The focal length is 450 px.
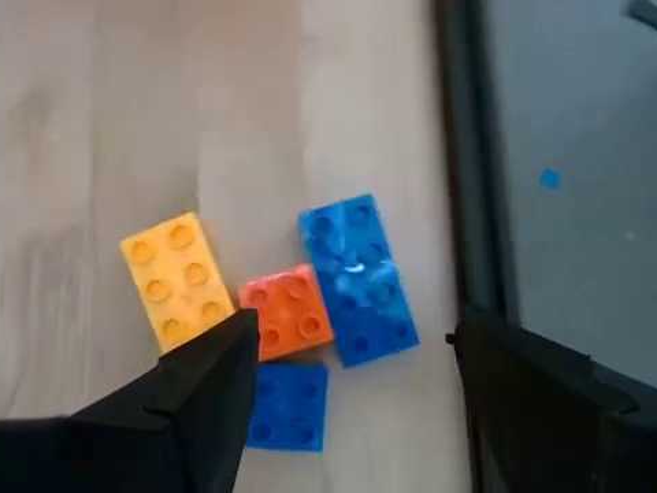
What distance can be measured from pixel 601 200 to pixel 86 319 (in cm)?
22.9

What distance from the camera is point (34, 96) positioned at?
0.627ft

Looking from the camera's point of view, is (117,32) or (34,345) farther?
(117,32)

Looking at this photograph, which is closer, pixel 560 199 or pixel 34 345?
pixel 34 345

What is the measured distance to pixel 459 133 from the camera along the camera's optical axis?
7.63 inches

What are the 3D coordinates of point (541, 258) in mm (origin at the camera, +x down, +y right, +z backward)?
(5, 92, -194)

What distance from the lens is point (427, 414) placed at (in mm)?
187

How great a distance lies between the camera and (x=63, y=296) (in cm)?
18.2

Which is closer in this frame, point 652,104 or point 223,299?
point 223,299

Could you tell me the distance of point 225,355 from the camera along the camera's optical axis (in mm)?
77

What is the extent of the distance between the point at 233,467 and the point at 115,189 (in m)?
0.146

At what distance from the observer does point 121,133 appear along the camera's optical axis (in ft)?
0.631

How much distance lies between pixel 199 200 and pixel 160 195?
0.017m

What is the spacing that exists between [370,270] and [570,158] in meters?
0.109

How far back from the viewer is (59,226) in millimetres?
185

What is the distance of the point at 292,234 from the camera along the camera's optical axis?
19.3 cm

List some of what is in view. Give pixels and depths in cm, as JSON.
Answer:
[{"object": "black table rail", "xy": [463, 163], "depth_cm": 19.1}, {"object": "yellow block", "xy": [178, 280], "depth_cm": 16.7}]

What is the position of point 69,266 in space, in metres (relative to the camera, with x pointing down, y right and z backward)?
(0.008, -0.110, -0.183)
